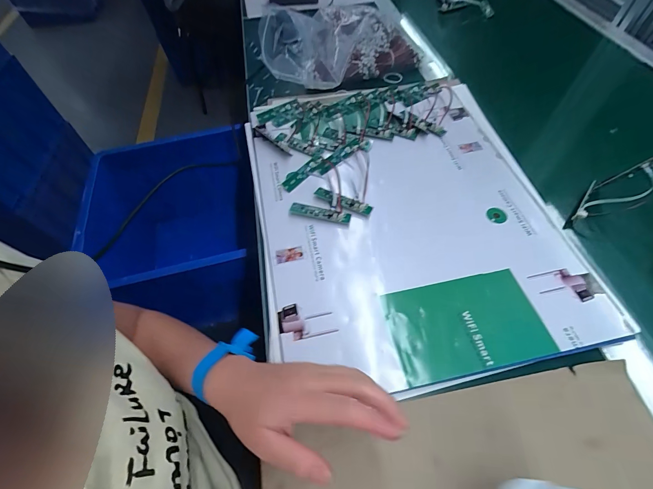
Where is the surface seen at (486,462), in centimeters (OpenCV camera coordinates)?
(14.5, 19.8, 28.4)

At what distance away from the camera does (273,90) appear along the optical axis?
58.6 cm

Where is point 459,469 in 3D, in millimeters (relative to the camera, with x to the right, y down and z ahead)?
(120, 204, 284)

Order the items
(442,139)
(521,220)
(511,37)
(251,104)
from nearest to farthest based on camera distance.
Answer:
1. (521,220)
2. (442,139)
3. (251,104)
4. (511,37)

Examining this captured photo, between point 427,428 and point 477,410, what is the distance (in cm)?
5.2

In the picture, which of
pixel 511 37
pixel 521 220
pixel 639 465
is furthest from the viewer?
pixel 511 37

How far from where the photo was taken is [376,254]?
1.304 ft

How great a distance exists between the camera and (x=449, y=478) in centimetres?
28.1

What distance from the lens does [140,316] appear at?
1.217 ft

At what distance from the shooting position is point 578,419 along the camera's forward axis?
29.8 centimetres

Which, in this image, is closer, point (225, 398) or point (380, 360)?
point (225, 398)

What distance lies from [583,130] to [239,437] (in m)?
1.22

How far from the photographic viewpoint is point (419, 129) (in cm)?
50.5

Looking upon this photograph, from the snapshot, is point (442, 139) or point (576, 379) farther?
point (442, 139)

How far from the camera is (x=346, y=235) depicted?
1.344ft

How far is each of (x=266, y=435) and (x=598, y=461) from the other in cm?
29.9

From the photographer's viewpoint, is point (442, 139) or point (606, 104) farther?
point (606, 104)

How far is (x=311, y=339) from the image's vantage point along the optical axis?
334mm

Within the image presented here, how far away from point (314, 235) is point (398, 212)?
4.75 inches

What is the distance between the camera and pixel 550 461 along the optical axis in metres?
0.28

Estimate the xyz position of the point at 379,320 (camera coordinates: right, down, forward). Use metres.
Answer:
(0.059, 0.084, 0.345)

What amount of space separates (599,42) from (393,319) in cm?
90.0

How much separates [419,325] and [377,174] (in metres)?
0.23
